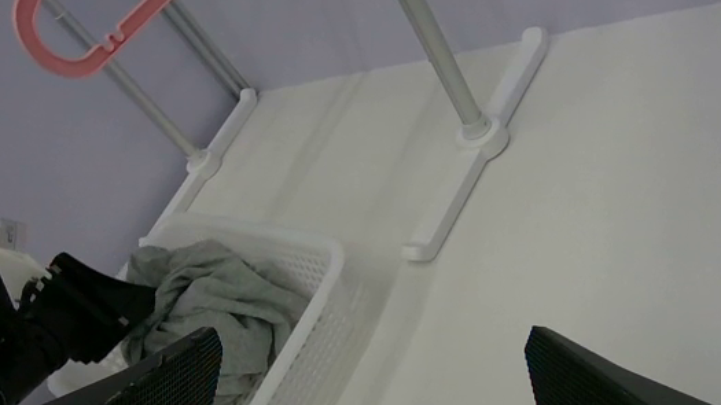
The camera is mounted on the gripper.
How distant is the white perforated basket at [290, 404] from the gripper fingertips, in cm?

about 37.4 centimetres

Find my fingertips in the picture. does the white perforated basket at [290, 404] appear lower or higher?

lower

